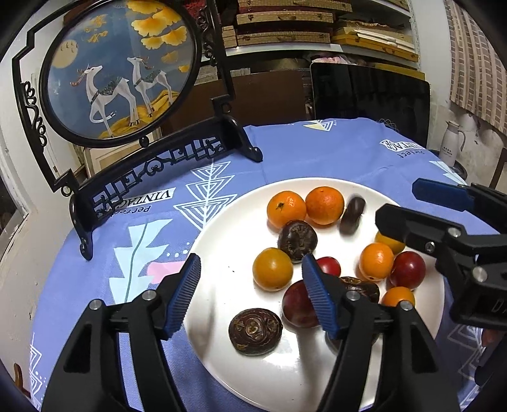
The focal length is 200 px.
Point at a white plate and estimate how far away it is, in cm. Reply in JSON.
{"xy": [228, 222], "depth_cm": 21.8}
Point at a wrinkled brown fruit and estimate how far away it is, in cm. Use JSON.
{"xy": [297, 241], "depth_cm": 17.5}
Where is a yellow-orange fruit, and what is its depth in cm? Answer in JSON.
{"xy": [272, 269], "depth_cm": 15.2}
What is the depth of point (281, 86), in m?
0.894
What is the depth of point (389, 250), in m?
0.142
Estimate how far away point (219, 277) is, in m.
0.182
